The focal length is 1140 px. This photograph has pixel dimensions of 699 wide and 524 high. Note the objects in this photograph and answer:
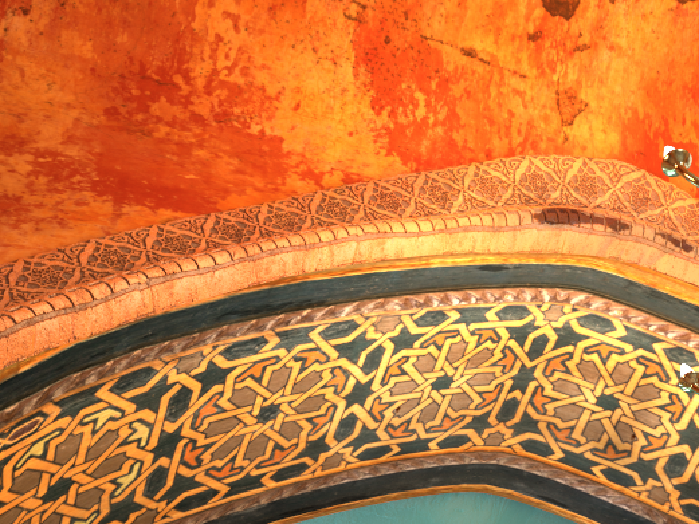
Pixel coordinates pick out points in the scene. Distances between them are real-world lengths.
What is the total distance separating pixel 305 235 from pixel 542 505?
183cm

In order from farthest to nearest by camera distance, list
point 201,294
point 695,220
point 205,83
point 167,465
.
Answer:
point 695,220 > point 205,83 > point 167,465 > point 201,294

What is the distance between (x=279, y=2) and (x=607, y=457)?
206 centimetres

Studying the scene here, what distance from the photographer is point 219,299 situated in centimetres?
313

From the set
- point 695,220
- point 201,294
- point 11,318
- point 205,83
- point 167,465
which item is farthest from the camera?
point 695,220

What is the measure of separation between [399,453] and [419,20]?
153 cm

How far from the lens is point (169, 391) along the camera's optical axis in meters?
3.23

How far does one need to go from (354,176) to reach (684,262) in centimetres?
118

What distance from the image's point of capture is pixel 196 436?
3439 millimetres

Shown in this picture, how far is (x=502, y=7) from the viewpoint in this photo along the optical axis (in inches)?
160

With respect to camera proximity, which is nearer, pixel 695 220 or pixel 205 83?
pixel 205 83

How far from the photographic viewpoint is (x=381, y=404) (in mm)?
3886

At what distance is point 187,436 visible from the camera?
11.2ft

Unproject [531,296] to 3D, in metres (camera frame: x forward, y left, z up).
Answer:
(3.89, -0.64, -0.12)

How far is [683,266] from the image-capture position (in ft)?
12.6

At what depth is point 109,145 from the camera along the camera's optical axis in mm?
3481

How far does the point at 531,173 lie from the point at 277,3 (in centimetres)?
103

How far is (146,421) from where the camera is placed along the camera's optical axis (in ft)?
10.6

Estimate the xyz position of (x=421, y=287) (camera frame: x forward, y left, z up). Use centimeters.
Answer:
(362, -24, -8)

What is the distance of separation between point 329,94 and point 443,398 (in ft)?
3.72

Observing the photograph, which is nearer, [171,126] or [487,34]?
[171,126]

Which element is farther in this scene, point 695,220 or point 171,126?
point 695,220

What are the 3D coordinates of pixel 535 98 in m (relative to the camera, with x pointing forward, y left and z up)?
(4.05, -0.66, 0.59)
